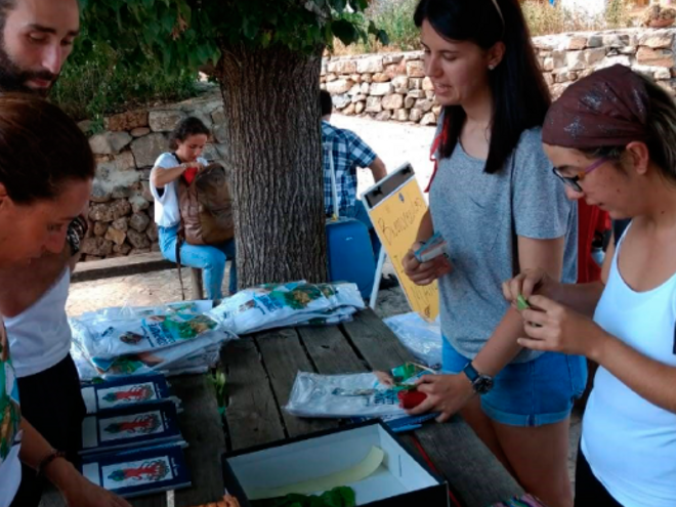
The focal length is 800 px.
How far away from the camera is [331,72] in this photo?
12.9 m

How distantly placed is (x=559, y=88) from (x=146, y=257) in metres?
6.29

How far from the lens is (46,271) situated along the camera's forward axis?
65.5 inches

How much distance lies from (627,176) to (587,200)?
95 millimetres

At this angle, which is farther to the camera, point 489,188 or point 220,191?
point 220,191

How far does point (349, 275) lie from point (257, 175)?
3.77ft

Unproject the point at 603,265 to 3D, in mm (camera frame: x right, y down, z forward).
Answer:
(575, 27, 1747)

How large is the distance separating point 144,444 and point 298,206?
2.29 m

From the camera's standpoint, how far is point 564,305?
64.5 inches

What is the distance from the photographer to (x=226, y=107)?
3.88m

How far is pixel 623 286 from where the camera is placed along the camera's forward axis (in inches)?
60.0

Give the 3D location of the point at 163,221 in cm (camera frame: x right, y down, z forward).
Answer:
(-118, -21, 539)

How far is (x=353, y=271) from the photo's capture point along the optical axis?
4.83 m

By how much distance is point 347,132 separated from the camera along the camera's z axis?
570 centimetres

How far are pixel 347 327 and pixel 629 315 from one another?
1209mm

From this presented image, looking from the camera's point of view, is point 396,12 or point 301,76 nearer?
point 301,76

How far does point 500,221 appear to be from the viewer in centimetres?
182

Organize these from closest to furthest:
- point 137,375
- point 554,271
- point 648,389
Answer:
point 648,389 < point 554,271 < point 137,375

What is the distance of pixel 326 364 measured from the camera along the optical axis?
2.28m

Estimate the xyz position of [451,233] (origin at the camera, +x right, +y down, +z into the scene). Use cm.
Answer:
(28, -5, 198)

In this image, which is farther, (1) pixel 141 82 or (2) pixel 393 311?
(1) pixel 141 82

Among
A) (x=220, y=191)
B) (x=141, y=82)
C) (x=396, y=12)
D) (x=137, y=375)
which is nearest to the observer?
(x=137, y=375)

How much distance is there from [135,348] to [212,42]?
156 cm
